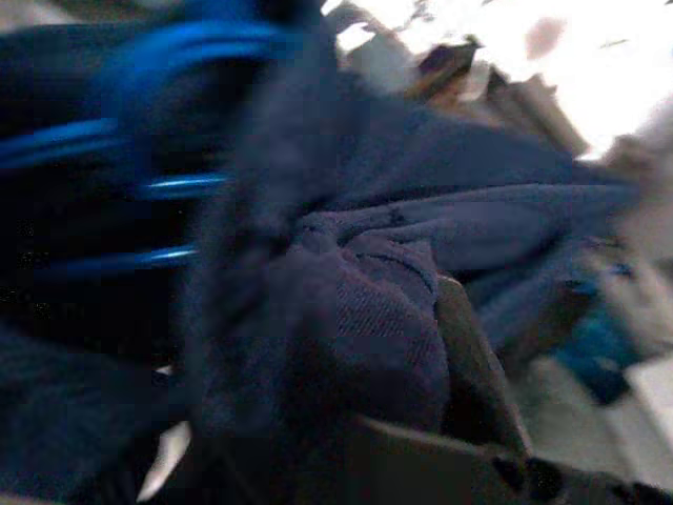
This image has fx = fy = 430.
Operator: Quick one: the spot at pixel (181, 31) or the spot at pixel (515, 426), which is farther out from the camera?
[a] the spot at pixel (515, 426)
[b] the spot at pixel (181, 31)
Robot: [b] the spot at pixel (181, 31)
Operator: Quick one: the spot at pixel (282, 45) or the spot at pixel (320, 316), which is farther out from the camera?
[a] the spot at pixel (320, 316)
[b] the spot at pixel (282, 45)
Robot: [b] the spot at pixel (282, 45)
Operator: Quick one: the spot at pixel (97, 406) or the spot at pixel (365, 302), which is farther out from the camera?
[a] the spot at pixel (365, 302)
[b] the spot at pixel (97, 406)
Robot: [b] the spot at pixel (97, 406)
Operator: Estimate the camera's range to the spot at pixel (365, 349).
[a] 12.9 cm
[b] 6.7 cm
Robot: [b] 6.7 cm
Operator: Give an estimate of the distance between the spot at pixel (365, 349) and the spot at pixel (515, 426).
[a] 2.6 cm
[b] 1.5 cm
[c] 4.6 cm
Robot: [a] 2.6 cm
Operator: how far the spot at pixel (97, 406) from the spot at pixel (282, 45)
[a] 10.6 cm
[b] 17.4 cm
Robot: [a] 10.6 cm
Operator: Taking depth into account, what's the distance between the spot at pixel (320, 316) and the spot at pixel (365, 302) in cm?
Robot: 0.8 cm
